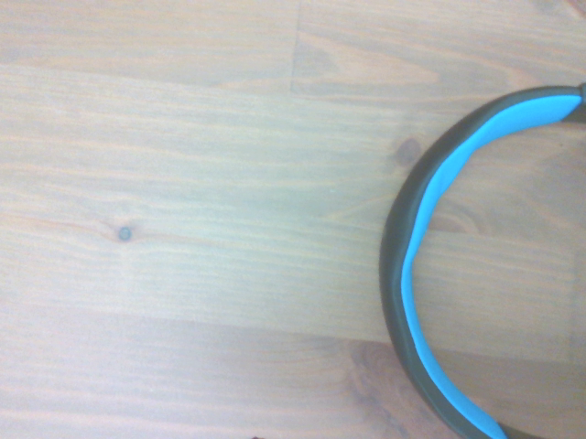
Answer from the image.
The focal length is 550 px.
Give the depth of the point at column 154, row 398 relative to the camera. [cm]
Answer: 21.0 cm
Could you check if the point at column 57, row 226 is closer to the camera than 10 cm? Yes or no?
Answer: no
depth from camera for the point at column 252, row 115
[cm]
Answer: 22.0 cm
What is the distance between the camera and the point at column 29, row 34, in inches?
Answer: 8.7 in
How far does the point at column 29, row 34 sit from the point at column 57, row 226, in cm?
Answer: 7.7 cm
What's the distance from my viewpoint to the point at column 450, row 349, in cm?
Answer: 21.4 cm
